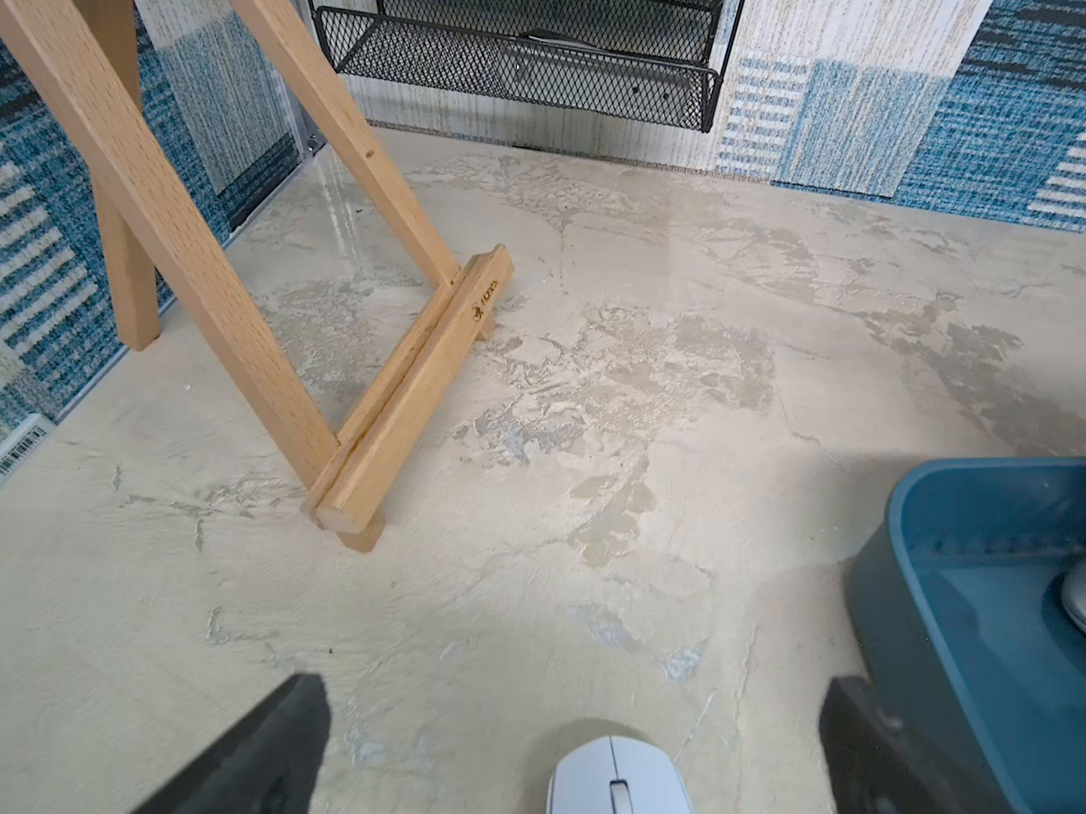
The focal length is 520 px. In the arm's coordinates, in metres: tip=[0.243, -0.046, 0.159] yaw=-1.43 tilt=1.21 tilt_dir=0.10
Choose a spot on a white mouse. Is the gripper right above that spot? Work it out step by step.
White mouse: pixel (622, 808)
Going straight down, the gripper lands at: (546, 801)
Offset right in the picture: about 0.027 m
Offset up in the picture: about -0.003 m
Picture right, in the arm's axes = (cos(yaw), sin(yaw)) = (cos(-1.43), sin(-1.43)) = (0.140, -0.990)
Picture up, in the arm's axes = (-sin(yaw), cos(yaw)) = (0.990, 0.140)
Move = offset right * picture right + offset up * picture up = 0.027 * (0.140, -0.990) + (-0.003) * (0.990, 0.140) = (0.001, -0.027) m
Goal = tip + move = (0.243, -0.046) + (0.001, -0.027) = (0.244, -0.073) m
Length of the move = sqrt(0.001^2 + (-0.027)^2) = 0.027 m
Lined up (within 0.02 m)? 0.027 >= 0.02, so no
